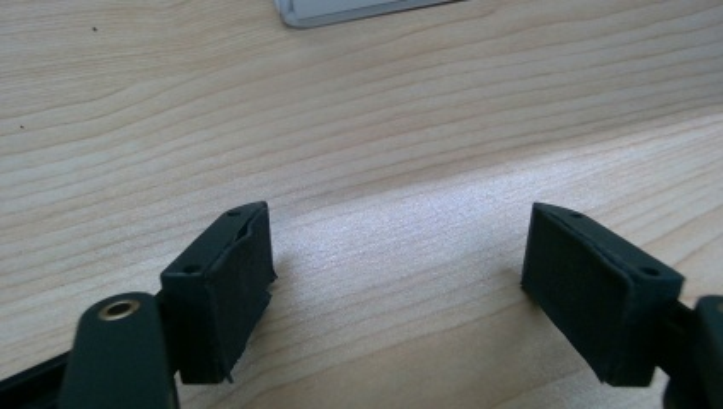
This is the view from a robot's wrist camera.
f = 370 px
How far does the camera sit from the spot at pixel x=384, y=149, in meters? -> About 0.127 m
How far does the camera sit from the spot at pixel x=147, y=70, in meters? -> About 0.147 m
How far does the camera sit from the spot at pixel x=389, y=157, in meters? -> About 0.125 m
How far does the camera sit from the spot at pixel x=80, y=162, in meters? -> About 0.125 m
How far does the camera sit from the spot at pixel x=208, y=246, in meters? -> About 0.070 m
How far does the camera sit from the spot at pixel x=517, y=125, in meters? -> About 0.132 m
